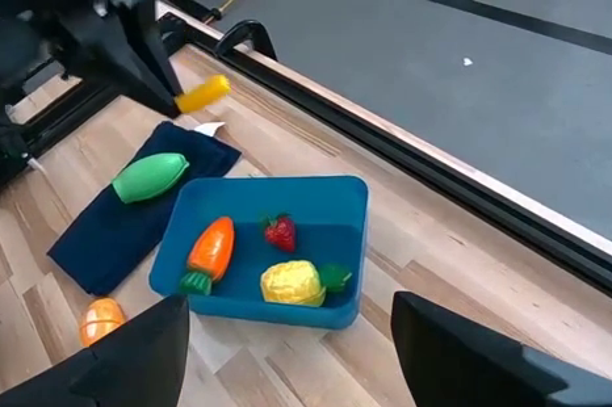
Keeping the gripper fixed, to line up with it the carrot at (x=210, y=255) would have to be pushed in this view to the right.
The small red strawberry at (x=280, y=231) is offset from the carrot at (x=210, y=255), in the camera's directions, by 68 mm to the right, 23 mm up and 3 mm back.
